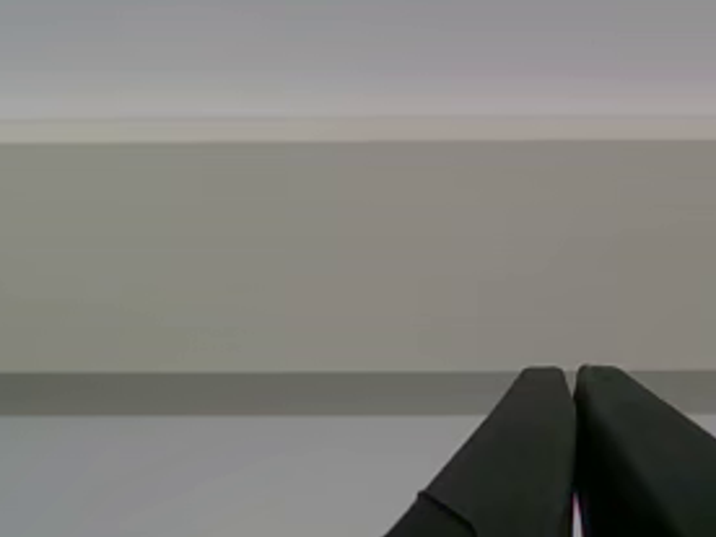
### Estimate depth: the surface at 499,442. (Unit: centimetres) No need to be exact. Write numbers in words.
Eight centimetres.

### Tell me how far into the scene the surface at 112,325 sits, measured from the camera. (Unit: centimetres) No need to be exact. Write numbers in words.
Forty-nine centimetres.

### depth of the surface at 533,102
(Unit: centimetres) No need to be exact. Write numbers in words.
Forty-five centimetres.

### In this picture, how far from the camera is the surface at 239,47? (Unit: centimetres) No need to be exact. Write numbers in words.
Forty-five centimetres.

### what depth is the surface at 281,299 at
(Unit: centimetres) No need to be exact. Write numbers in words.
Forty-eight centimetres.

